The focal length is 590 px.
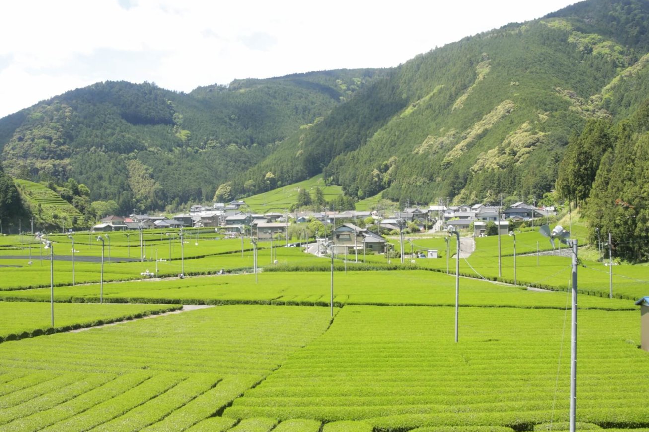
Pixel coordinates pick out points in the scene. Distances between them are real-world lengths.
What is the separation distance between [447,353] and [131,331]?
19432 mm

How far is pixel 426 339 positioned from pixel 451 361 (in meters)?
5.97

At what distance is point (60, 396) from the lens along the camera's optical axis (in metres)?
20.7

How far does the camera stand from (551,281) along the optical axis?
2306 inches

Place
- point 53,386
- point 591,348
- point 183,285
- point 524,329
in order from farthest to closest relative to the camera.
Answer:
1. point 183,285
2. point 524,329
3. point 591,348
4. point 53,386

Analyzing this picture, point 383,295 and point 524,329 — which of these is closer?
point 524,329

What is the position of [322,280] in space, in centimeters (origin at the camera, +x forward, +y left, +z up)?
(6622, 29, -726)

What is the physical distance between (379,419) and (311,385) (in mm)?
4226

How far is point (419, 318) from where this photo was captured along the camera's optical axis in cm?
4041

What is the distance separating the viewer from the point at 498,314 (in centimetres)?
4175

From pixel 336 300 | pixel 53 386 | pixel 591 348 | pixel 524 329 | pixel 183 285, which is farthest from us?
pixel 183 285

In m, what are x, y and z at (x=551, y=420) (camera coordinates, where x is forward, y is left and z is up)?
(18.08, -6.93, -6.24)

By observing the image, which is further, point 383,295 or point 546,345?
point 383,295

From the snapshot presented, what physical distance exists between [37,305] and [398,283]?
34.3 meters

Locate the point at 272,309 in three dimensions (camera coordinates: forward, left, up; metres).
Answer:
(45.98, 4.07, -7.33)

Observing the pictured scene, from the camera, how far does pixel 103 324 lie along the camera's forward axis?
39409mm

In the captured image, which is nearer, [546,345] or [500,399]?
[500,399]

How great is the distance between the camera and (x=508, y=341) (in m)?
30.1

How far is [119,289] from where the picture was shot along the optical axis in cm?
5833

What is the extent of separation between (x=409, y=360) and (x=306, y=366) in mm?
4555

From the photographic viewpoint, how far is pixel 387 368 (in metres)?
24.5

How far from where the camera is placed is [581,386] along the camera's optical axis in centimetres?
2133

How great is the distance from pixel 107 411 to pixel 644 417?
55.2ft
